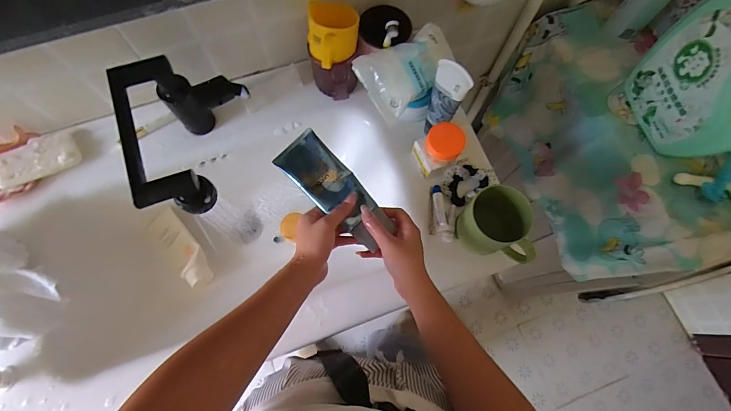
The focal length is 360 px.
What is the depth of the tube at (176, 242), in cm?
66.5
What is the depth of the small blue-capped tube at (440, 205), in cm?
59.3
